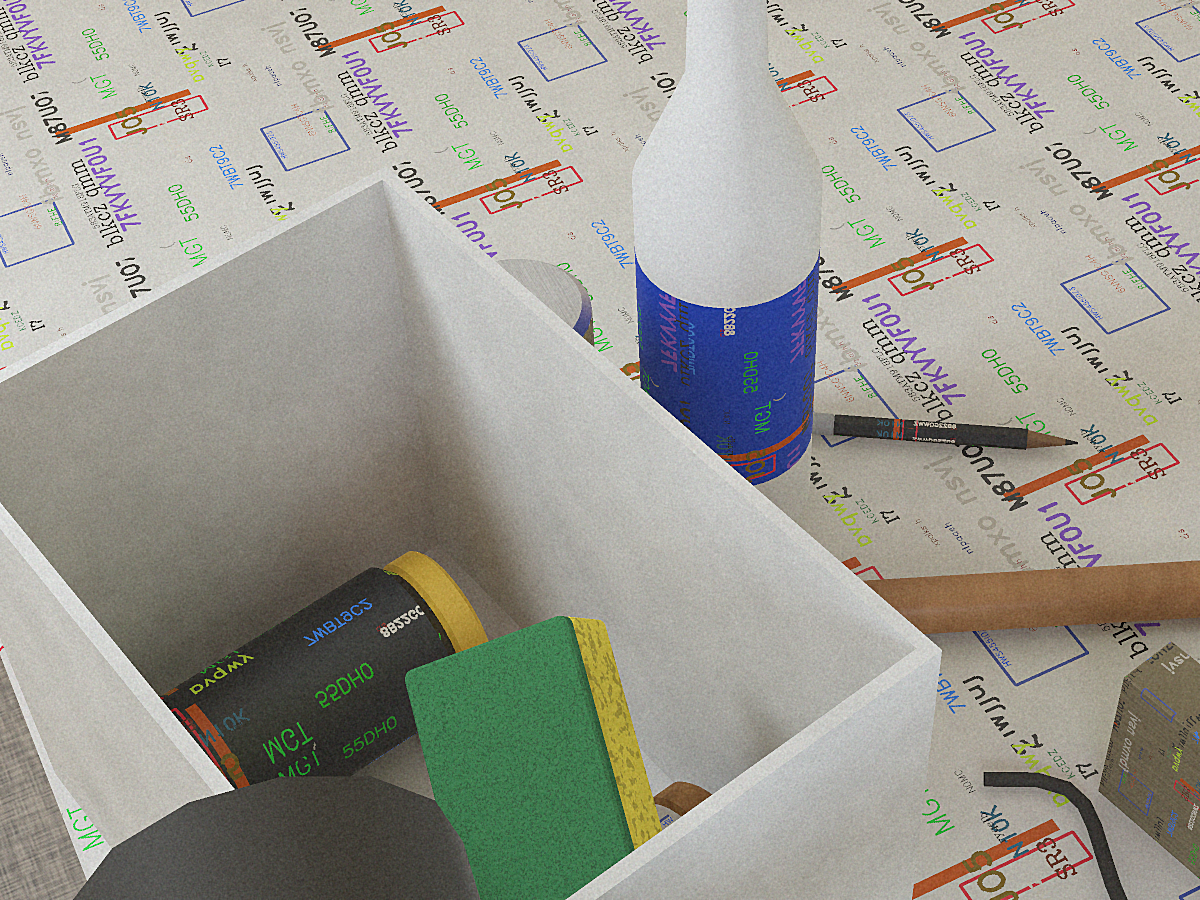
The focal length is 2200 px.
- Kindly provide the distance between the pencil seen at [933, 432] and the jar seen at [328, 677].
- 0.318 meters
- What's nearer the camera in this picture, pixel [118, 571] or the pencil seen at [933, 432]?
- pixel [118, 571]
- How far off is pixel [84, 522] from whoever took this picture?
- 0.836 meters
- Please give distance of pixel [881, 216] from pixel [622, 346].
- 0.160 meters
